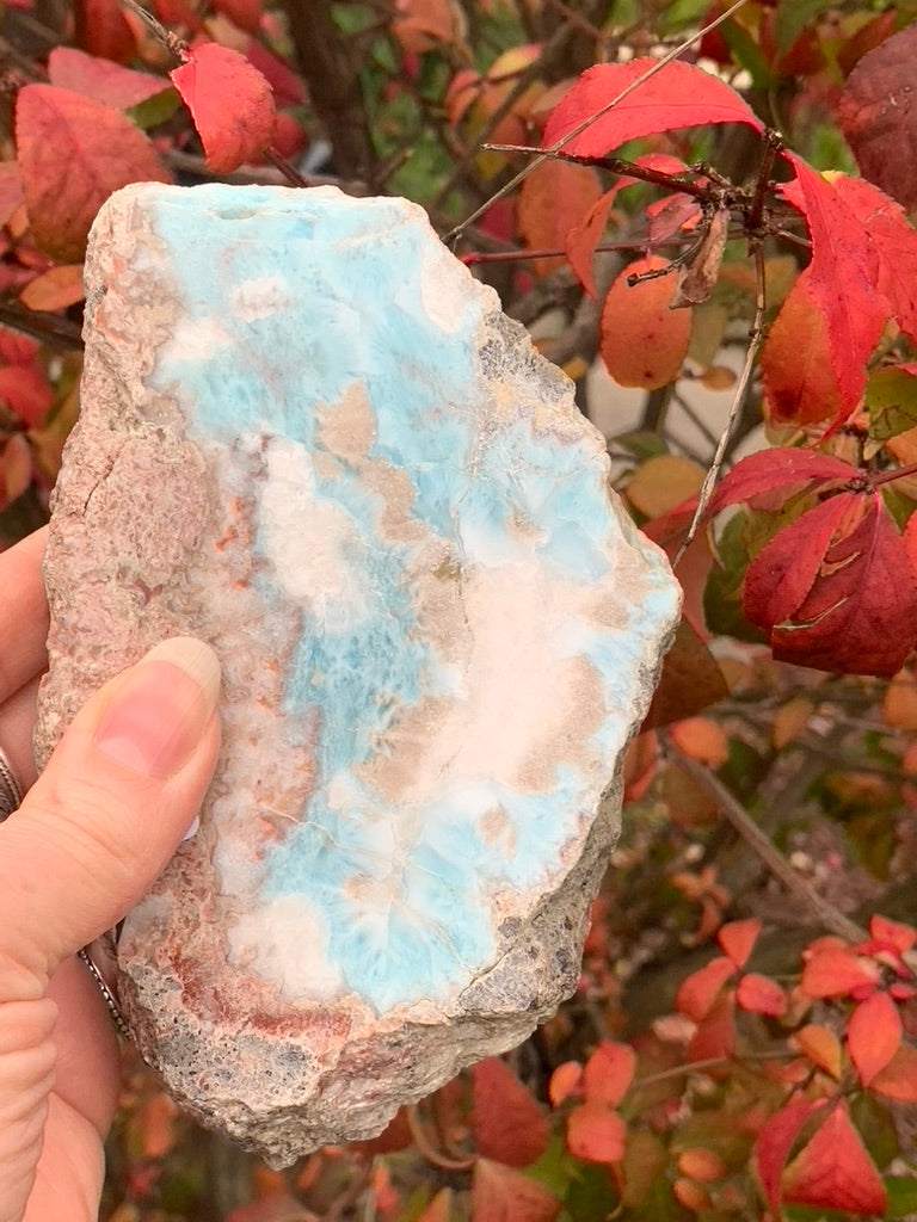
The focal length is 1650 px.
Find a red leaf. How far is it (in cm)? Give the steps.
Location: (842, 281)
Endpoints: (793, 153), (856, 407)
Apparent size = sqrt((856 - 793)^2 + (407 - 153)^2) = 262 px
Physical size ≈ 3.9 cm
Depth = focal length * physical size / apparent size = 1650 * 3.9 / 262 = 24.6 cm
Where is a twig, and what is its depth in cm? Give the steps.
Location: (732, 408)
Endpoints: (674, 567), (759, 242)
Apparent size = sqrt((759 - 674)^2 + (567 - 242)^2) = 336 px
Physical size ≈ 5.5 cm
Depth = focal length * physical size / apparent size = 1650 * 5.5 / 336 = 27.0 cm
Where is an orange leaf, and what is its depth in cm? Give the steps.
Location: (74, 164)
Endpoints: (72, 261), (78, 93)
Apparent size = sqrt((78 - 72)^2 + (261 - 93)^2) = 168 px
Physical size ≈ 2.9 cm
Depth = focal length * physical size / apparent size = 1650 * 2.9 / 168 = 28.5 cm
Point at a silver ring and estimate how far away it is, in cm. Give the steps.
Location: (105, 994)
Endpoints: (84, 948), (129, 1038)
Apparent size = sqrt((129 - 84)^2 + (1038 - 948)^2) = 101 px
Physical size ≈ 1.9 cm
Depth = focal length * physical size / apparent size = 1650 * 1.9 / 101 = 31.0 cm
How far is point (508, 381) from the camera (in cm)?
28.0
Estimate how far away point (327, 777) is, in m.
0.278
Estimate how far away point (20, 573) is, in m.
0.326
